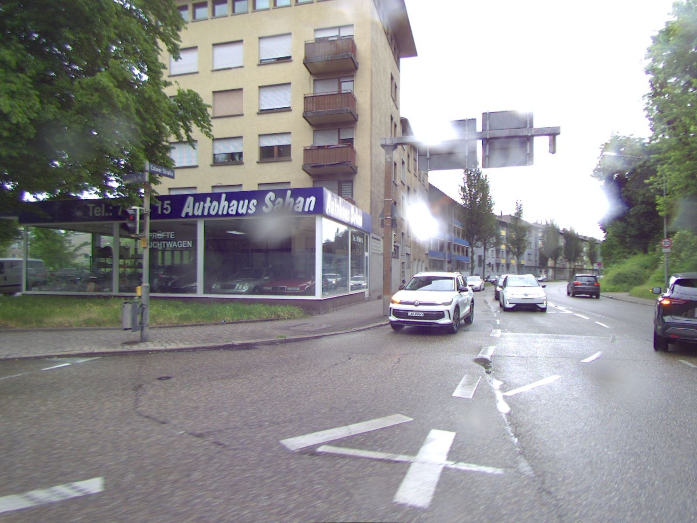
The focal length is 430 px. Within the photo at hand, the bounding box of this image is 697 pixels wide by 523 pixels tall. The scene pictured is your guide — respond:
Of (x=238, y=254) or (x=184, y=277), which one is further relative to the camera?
(x=238, y=254)

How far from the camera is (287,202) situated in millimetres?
15751

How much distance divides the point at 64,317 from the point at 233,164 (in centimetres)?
1648

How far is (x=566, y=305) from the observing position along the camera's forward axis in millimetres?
19334

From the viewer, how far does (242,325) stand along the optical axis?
11019mm

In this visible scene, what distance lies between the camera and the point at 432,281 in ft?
38.6

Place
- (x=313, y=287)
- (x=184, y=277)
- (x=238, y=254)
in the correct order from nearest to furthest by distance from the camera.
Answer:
(x=313, y=287) → (x=184, y=277) → (x=238, y=254)

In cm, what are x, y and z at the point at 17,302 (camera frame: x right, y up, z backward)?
(-803, -96, -1060)

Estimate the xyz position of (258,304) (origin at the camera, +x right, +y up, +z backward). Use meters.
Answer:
(-2.85, -1.30, -13.63)

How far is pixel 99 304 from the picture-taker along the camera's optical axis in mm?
11287

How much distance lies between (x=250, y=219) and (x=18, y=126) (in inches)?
389

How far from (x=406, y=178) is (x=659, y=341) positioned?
3003cm

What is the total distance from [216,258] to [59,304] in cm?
1668

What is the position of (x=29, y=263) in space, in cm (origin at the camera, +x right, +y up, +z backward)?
(-1574, -10, -2157)

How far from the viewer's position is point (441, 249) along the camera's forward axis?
64.9 m

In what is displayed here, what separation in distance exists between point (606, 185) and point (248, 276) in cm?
4813

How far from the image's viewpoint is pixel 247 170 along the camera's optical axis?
25.3 meters

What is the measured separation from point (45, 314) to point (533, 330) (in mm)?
12256

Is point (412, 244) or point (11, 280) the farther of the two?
point (412, 244)

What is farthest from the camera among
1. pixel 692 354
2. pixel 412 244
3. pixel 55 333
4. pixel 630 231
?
pixel 630 231

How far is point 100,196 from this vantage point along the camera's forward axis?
1804 centimetres

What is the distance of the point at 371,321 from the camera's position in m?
13.1
